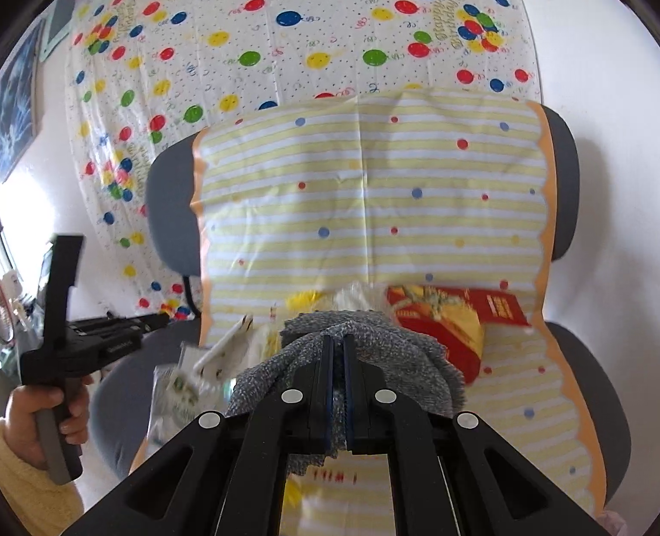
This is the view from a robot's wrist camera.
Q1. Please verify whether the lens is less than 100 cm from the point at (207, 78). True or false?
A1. true

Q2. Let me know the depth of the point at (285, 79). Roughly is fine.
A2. approx. 44 cm

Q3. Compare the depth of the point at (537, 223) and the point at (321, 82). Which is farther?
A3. the point at (321, 82)

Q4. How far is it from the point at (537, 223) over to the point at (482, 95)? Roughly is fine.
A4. approx. 20 cm

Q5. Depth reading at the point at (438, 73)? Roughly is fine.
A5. approx. 43 cm

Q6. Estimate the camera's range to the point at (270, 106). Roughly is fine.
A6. approx. 47 cm

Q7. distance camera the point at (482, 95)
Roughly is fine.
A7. approx. 27 cm

